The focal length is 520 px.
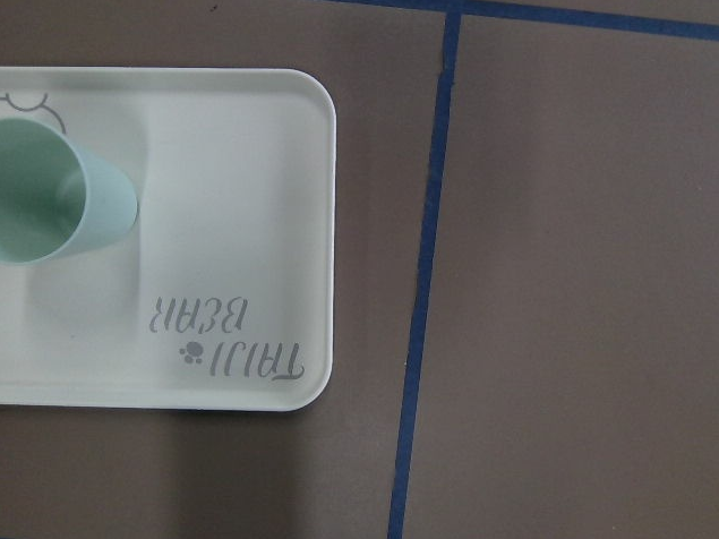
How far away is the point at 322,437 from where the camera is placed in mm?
358

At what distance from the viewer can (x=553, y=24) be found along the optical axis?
0.346 m

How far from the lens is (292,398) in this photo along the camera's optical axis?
0.354m

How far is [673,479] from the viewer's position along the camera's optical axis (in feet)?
1.170

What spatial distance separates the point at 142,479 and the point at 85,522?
0.050 metres

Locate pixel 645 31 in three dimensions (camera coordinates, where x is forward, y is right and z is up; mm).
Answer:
(346, 191, 159)

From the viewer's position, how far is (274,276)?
1.161 ft

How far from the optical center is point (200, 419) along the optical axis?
35.8 centimetres

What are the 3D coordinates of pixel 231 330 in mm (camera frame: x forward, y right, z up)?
(356, -87, -41)

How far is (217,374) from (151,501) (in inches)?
3.93

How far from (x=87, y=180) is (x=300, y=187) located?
12.7cm

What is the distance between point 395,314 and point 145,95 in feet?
0.730

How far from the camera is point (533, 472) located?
358 millimetres

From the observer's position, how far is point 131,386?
14.05 inches

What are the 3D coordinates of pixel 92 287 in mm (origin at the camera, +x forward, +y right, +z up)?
(355, -181, -12)

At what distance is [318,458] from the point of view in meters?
0.359

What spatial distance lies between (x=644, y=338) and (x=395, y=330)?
169 millimetres

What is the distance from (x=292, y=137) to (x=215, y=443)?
21.4 cm
